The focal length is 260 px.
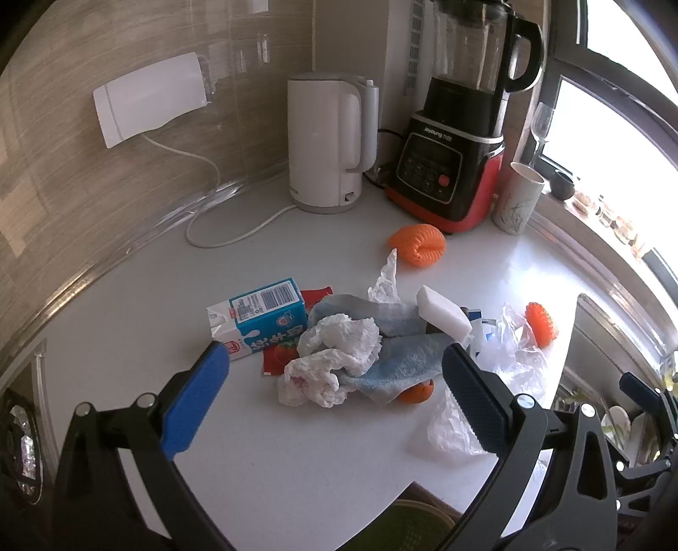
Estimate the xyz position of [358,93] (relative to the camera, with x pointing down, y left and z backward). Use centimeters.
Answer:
(-25.9, -3.5, -30.3)

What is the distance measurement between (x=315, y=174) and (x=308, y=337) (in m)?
0.294

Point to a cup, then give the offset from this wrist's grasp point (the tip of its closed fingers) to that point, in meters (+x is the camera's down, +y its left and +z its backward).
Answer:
(519,196), offset (-0.191, -0.362, -0.268)

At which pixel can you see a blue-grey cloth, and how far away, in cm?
(398, 360), 26.0 cm

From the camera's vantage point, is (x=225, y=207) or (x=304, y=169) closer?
(x=304, y=169)

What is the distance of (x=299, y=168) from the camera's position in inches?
17.14

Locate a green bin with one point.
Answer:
(415,528)

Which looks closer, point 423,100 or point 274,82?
point 274,82

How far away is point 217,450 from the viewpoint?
8.47 inches

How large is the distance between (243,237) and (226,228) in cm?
5.0

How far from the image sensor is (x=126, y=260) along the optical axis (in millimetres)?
400

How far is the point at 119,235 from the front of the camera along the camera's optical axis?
37.9 cm

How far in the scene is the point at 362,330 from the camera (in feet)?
0.751

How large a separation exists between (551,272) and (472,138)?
0.311 m

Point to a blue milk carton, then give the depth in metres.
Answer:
(258,318), 0.257 metres

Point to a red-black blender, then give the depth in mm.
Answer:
[455,157], 363 mm

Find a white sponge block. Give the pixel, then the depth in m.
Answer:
(442,315), 0.242 m

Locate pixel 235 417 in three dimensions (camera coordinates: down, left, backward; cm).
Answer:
(15.6, 10.9, -24.4)

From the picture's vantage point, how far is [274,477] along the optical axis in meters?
0.202

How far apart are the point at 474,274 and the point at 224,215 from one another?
0.476 m

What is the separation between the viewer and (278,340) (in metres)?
0.298

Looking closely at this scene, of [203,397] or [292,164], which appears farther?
[292,164]

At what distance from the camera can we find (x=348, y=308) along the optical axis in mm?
286
